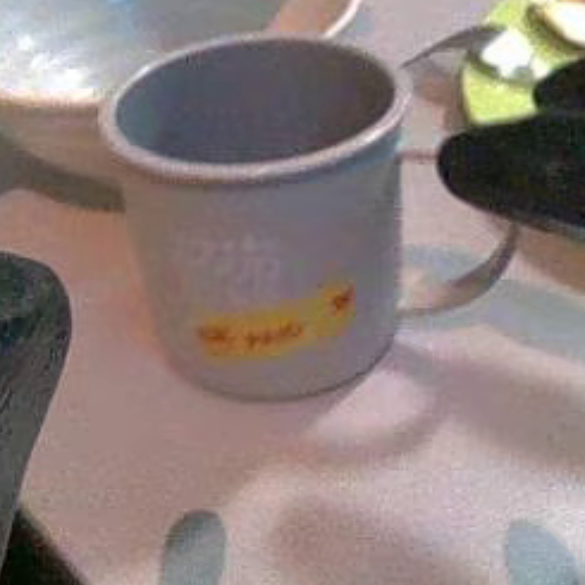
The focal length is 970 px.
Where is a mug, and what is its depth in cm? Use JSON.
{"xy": [266, 280], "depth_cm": 24.3}
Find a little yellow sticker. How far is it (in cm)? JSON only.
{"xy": [275, 330], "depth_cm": 25.2}
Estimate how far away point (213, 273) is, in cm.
24.4
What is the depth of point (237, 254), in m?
0.24
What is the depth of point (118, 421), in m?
0.26
